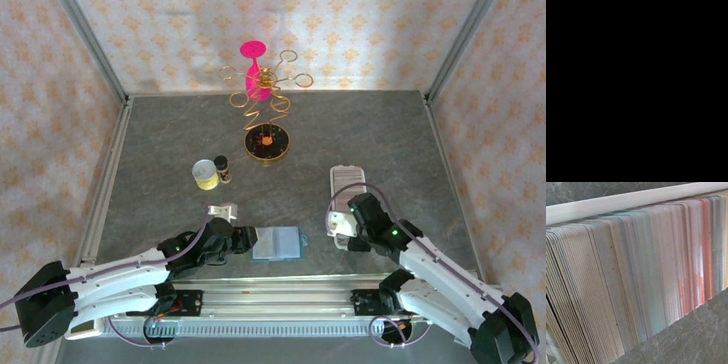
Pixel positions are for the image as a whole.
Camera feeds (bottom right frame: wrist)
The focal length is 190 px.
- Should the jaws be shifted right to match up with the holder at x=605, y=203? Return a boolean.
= False
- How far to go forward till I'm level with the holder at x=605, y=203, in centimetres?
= 3.7
